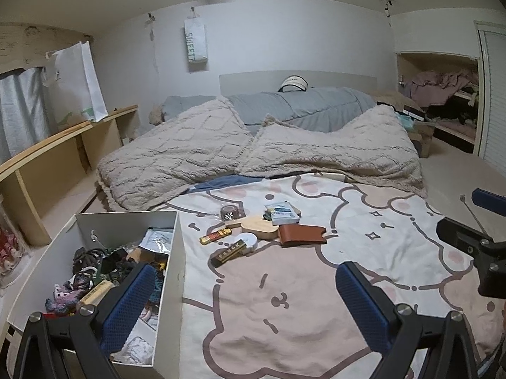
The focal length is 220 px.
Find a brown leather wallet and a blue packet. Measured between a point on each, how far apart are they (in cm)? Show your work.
Brown leather wallet: at (302, 234), depth ≈ 45.9 cm
Blue packet: at (282, 212), depth ≈ 52.6 cm
Difference across the image ≈ 5.7 cm
Depth difference = 52.6 - 45.9 = 6.7 cm
Straight-line distance = sqrt(difference across the image^2 + depth difference^2) = sqrt(5.7^2 + 6.7^2) = 8.8 cm
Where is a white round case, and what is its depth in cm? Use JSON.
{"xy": [248, 242], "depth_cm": 47.2}
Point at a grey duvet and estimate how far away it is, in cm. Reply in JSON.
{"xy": [302, 108], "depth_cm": 99.3}
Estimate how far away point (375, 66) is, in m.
1.163
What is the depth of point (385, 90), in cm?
124.0
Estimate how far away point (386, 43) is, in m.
1.056
